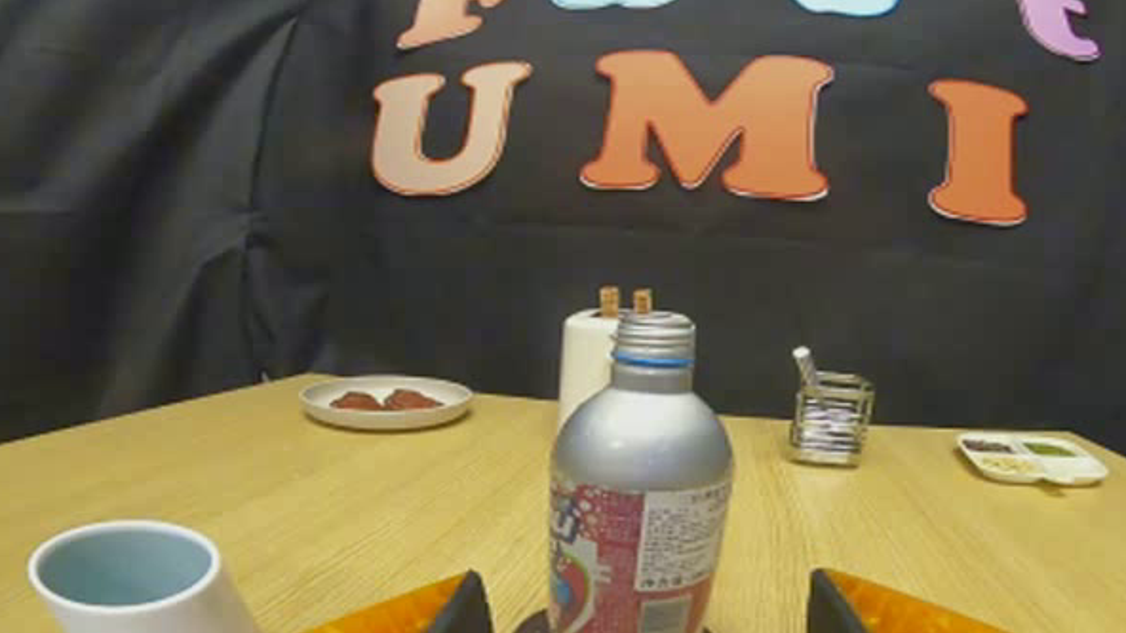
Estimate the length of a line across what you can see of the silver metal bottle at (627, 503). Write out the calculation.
Physical size ≈ 6.9 cm
Edge pixels: (550, 502), (726, 505)
Size in the image = √((726 - 550)² + (505 - 502)²) = 176 px
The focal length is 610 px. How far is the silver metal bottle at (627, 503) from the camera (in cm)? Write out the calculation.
Depth = focal length · physical size / size in the image = 610 · 6.9 / 176 = 23.9 cm
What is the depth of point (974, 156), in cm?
76.7
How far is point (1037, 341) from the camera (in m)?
0.772
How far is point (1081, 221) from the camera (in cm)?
74.1
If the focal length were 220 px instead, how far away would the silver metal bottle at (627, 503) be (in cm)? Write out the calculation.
Depth = focal length · physical size / size in the image = 220 · 6.9 / 176 = 8.6 cm
